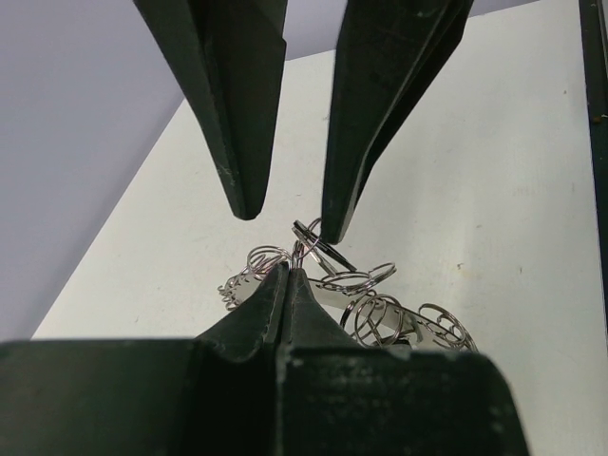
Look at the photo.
<question>How far apart, point to point, are the point at column 22, row 284 and the point at column 346, row 114? Give it in m. Round it. Use a full sentence.</question>
<answer>The distance from the point at column 22, row 284 to the point at column 346, row 114 is 0.66 m.</answer>
<question>Guess how far the point at column 235, row 65 is from the lens. Give it in m. Round it. Use a full sentence.</question>
<answer>In camera coordinates, the point at column 235, row 65 has a depth of 0.09 m.</answer>
<question>What is the depth value of the point at column 49, row 150? Give it in m. Round it. Use a full sentence.</question>
<answer>The range from the camera to the point at column 49, row 150 is 0.59 m.</answer>
<question>As seen in the photo, which lies farther from the camera: the point at column 346, row 114 or the point at column 145, row 161? Use a full sentence.</question>
<answer>Depth comparison of the point at column 346, row 114 and the point at column 145, row 161: the farther is the point at column 145, row 161.</answer>
<question>Compute the depth of the point at column 22, row 284 in camera coordinates. Give it in m. Round it. Use a full sentence.</question>
<answer>By my estimate, the point at column 22, row 284 is 0.56 m from the camera.</answer>
